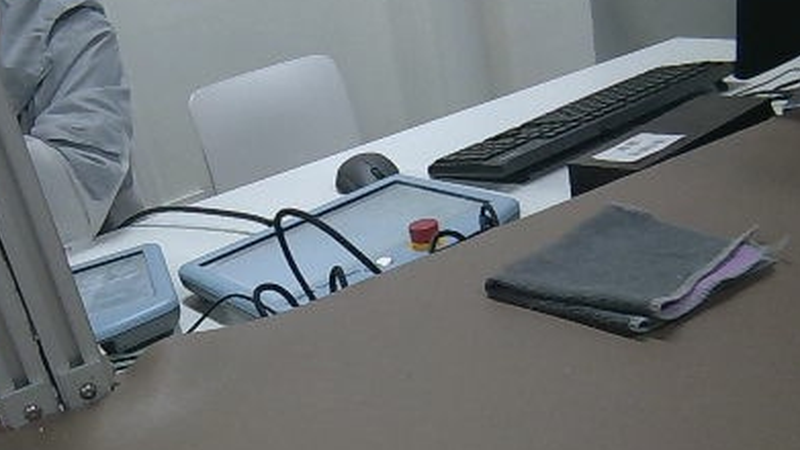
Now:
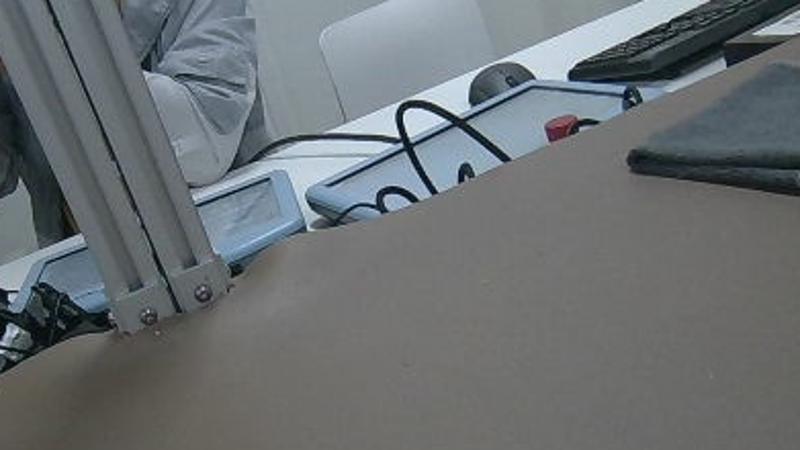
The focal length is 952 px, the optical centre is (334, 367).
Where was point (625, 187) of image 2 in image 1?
[483, 313]
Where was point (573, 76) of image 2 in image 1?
[434, 173]
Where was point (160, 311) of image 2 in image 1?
[45, 408]
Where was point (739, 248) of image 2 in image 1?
[580, 386]
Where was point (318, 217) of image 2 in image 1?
[190, 294]
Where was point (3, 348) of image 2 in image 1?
out of view
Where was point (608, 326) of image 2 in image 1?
out of view
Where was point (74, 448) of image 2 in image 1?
out of view
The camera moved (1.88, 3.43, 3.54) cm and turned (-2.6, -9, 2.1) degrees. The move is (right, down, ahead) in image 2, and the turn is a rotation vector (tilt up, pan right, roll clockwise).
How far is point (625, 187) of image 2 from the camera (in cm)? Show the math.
Same point in image 1: (483, 313)
Lens distortion: small
Corrected for the turn = (483, 313) rotated by (2.6, 9, -2.1) degrees = (639, 258)
Disparity in y = 258 - 187 = 71 px
Pixels from centre = 258 - 367 = -109 px
Depth = (focal length * move down - pixels from centre * move ahead) / disparity = (952 * 3.43 - (-109) * 3.54) / 71 = (3265.36 - (-385.86)) / 71 = 3651.22 / 71 = 51.4 cm
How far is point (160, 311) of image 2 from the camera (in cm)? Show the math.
Same point in image 1: (45, 408)
Lens distortion: small
Corrected for the turn = (45, 408) rotated by (2.6, 9, -2.1) degrees = (203, 372)
Disparity in y = 372 - 311 = 61 px
Pixels from centre = 372 - 367 = 5 px
Depth = (focal length * move down - pixels from centre * move ahead) / disparity = (952 * 3.43 - 5 * 3.54) / 61 = (3265.36 - 17.7) / 61 = 3247.66 / 61 = 53.2 cm
